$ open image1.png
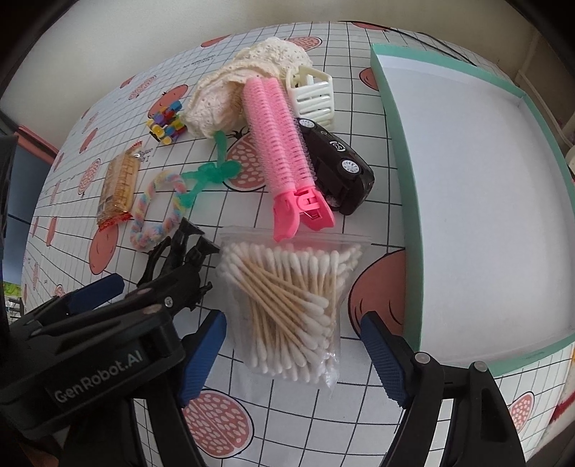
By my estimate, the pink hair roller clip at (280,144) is 0.102 metres from the camera.
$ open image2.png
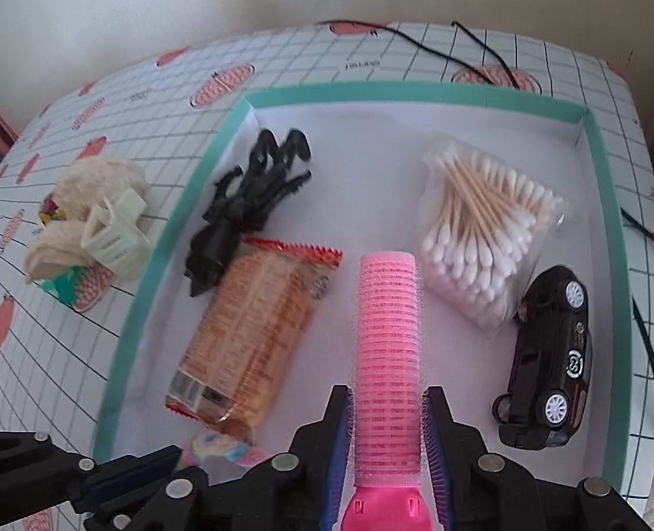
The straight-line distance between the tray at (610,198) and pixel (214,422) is 0.206 metres.
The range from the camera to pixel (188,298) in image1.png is 0.120 metres.
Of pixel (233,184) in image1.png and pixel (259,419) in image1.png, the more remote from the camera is pixel (233,184) in image1.png.
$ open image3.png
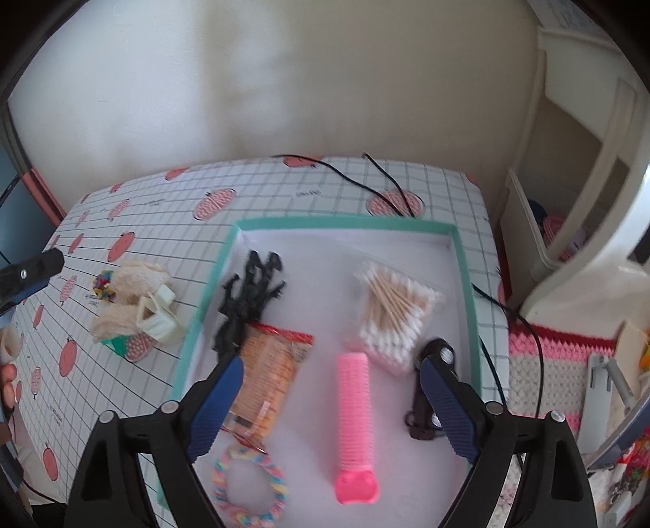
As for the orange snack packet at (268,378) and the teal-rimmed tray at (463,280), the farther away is the teal-rimmed tray.
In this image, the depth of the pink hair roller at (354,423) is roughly 0.143 metres.
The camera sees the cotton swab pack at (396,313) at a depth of 0.184 metres.
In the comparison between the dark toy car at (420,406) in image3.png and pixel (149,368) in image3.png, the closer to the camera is the dark toy car at (420,406) in image3.png.
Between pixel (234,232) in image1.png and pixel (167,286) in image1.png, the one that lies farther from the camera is pixel (234,232) in image1.png.
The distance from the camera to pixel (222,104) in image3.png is 0.382 metres.
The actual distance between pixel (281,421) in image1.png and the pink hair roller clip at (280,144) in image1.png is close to 0.166 metres.
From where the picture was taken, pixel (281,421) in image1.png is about 0.113 metres away.
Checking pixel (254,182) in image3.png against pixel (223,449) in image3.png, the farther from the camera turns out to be pixel (254,182) in image3.png.
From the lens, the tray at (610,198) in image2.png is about 0.128 metres away.
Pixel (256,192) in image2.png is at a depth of 0.184 metres.
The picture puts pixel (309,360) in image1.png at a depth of 0.110 metres.
